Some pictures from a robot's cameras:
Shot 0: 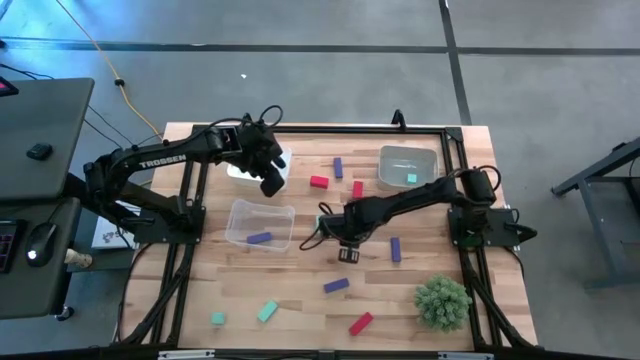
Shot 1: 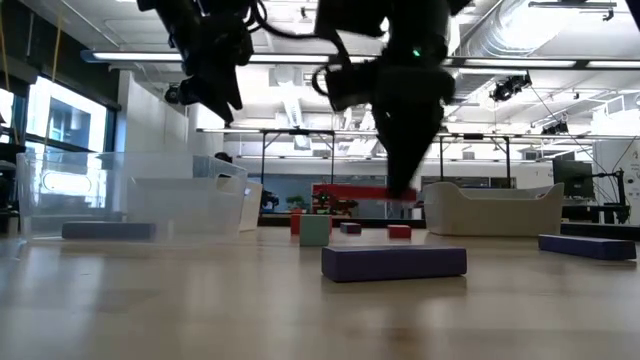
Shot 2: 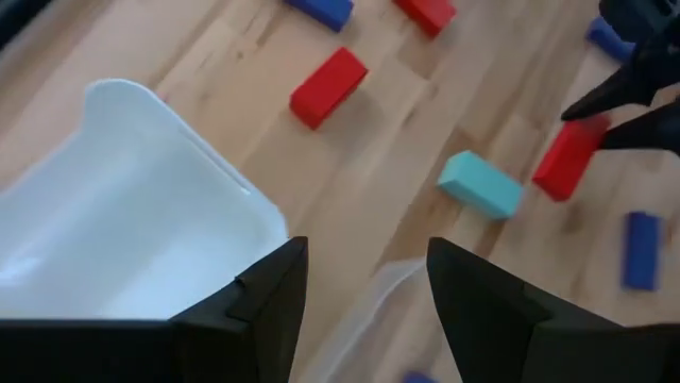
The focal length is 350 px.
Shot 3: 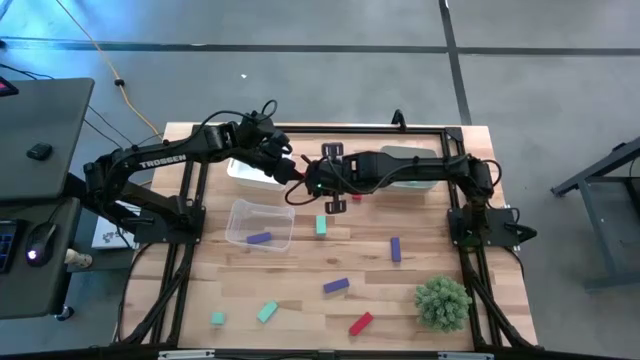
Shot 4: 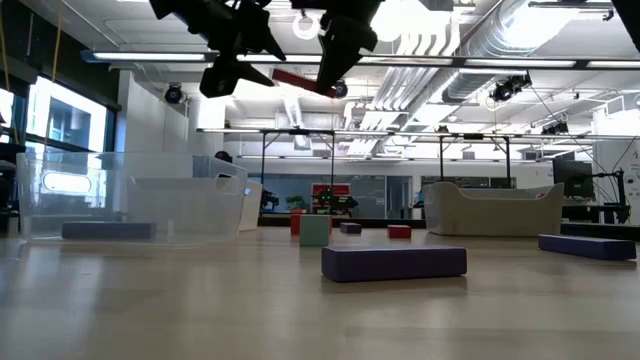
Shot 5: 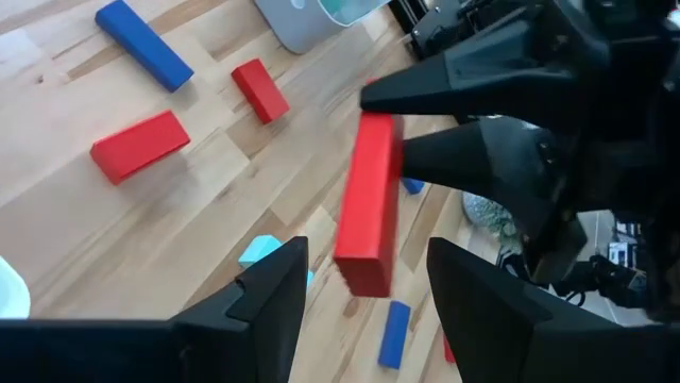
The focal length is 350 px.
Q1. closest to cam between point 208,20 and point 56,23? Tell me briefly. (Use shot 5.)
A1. Closer: point 56,23

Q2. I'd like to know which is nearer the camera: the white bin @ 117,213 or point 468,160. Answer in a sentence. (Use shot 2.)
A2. It looks like the white bin @ 117,213 is nearer.

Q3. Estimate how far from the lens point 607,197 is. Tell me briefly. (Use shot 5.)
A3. Approximately 13.4 cm.

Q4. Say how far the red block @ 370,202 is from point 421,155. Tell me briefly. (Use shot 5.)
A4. 8.5 cm or so.

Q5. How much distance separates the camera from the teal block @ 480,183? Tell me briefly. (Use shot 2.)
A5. Somewhere near 28.6 cm.

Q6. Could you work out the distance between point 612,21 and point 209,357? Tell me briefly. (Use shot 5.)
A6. About 16.6 cm.

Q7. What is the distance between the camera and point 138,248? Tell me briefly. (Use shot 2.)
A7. 24.9 cm, roughly.

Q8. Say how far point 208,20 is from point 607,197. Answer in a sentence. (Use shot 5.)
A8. My estimate is 35.5 cm.

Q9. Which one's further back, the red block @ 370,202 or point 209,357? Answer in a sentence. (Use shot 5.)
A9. The red block @ 370,202 is deeper.

